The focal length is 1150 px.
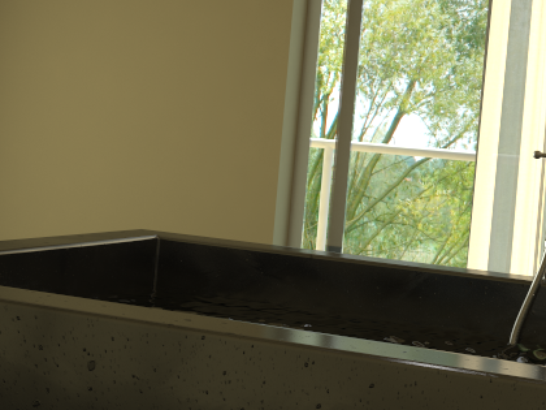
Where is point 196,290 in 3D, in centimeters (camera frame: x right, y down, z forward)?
(-16, 18, 245)

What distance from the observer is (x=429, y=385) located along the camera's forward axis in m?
1.26

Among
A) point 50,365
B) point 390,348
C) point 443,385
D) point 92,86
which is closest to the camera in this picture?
point 443,385

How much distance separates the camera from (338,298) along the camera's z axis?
233 cm

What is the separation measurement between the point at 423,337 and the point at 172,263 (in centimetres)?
62

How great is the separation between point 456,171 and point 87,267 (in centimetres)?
266

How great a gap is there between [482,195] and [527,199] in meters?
0.17

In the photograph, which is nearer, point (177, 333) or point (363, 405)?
point (363, 405)

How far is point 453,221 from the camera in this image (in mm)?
4669

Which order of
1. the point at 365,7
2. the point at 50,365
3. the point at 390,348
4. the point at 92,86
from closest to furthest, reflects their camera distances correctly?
the point at 390,348 < the point at 50,365 < the point at 365,7 < the point at 92,86

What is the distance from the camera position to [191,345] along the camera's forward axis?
1369 mm

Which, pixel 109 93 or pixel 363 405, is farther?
pixel 109 93

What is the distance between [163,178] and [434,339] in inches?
117

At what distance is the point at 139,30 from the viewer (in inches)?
198

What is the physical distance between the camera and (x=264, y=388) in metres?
1.33

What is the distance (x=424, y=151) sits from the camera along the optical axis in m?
4.71

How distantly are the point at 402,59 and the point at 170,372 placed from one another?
11.5ft

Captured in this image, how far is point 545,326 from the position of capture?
2.17 meters

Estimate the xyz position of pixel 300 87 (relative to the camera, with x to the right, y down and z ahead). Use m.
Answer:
(0.12, -0.50, 4.91)

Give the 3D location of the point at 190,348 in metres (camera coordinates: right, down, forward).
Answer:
(-0.10, 0.17, 1.37)

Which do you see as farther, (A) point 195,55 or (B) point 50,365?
(A) point 195,55

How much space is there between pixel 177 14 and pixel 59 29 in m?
0.59

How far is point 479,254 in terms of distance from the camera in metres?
4.41
